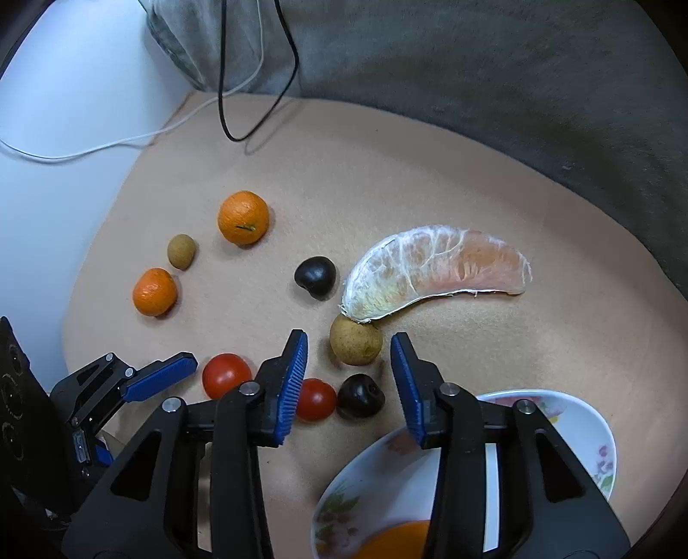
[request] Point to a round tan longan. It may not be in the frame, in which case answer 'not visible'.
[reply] (356, 346)
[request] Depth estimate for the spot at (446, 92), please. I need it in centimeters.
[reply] 14.6
